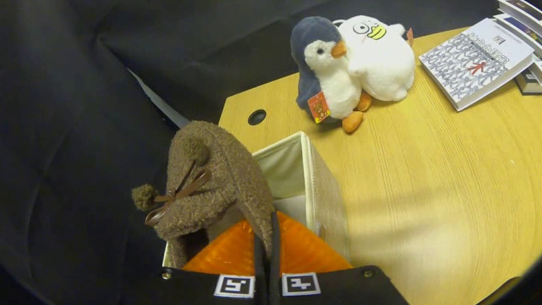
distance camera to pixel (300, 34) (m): 0.31
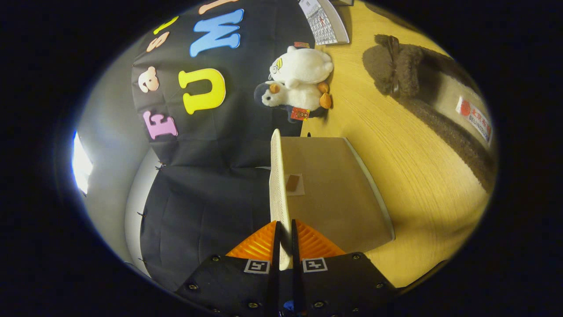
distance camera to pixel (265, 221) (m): 0.81
